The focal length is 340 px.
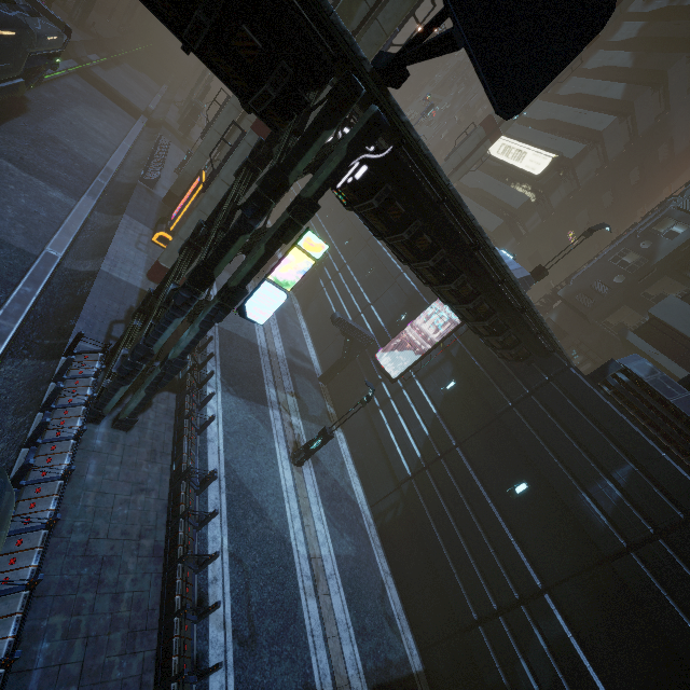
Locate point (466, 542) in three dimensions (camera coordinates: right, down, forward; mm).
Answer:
(5136, 8378, 14609)

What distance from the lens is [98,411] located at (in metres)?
10.6

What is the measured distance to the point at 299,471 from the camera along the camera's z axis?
16.3m

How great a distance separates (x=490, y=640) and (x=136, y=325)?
55.7 feet

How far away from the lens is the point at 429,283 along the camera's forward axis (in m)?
11.5

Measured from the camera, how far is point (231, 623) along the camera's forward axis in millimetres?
9898

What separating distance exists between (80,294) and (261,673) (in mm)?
15230

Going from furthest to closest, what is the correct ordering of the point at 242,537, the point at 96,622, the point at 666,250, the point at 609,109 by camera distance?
the point at 609,109
the point at 666,250
the point at 242,537
the point at 96,622

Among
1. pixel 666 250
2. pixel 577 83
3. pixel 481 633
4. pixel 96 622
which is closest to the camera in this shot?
pixel 96 622

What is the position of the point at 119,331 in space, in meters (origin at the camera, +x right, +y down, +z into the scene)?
(-9.34, -0.56, 14.27)

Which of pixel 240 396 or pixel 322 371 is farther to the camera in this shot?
pixel 322 371

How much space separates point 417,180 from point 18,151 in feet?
78.8

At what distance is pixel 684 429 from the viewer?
11727 mm

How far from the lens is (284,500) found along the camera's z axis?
1445 cm

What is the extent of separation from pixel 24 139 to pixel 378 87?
25584mm

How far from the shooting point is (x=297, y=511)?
14.6 meters

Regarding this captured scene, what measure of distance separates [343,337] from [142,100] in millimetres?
45326

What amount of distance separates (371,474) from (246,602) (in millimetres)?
9709

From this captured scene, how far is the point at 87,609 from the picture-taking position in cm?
796

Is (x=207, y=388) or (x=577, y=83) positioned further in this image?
(x=577, y=83)

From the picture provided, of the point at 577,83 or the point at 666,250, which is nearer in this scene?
the point at 666,250

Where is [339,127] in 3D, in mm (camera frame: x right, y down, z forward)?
(-158, -5785, 9188)

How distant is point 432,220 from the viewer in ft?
29.7
